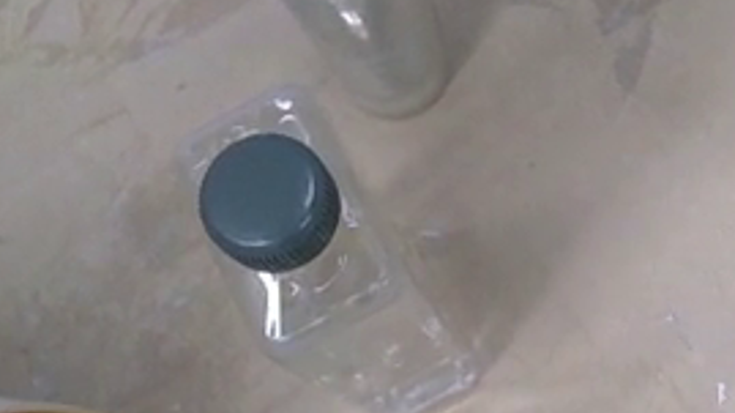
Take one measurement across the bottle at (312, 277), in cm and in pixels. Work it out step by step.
Physical span ≈ 4.5 cm
Opposite edges: (249, 319), (387, 230)
Apparent span = √((387 - 249)² + (319 - 230)²) = 164 px
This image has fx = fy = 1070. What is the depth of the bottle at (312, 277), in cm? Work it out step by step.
Distance = focal length × physical span / apparent span = 1070 × 4.5 / 164 = 29.4 cm
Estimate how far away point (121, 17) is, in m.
0.501
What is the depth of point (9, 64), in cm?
50.0
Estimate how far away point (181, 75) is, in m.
0.491
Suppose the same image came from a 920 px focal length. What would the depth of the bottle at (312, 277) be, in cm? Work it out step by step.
Distance = focal length × physical span / apparent span = 920 × 4.5 / 164 = 25.2 cm
